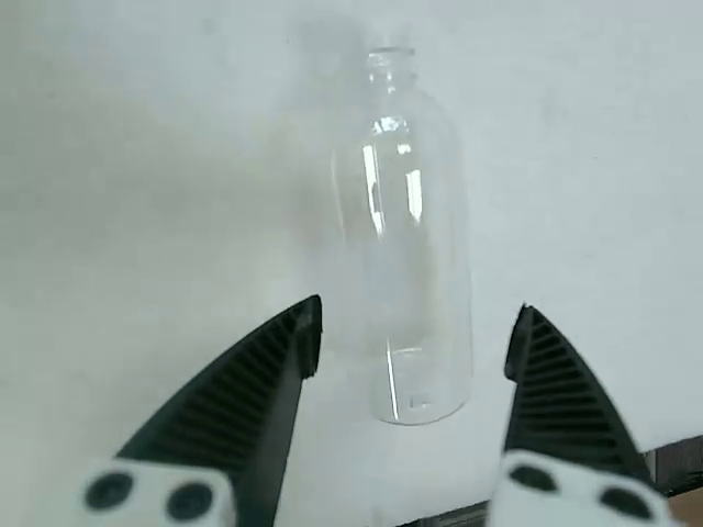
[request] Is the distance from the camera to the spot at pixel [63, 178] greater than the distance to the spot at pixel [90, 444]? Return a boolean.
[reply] false
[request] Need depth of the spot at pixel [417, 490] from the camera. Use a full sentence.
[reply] The range from the camera to the spot at pixel [417, 490] is 223 millimetres.
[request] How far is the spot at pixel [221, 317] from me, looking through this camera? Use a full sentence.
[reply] The spot at pixel [221, 317] is at a depth of 187 millimetres.
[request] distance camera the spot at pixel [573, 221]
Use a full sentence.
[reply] The range from the camera to the spot at pixel [573, 221] is 188 millimetres.
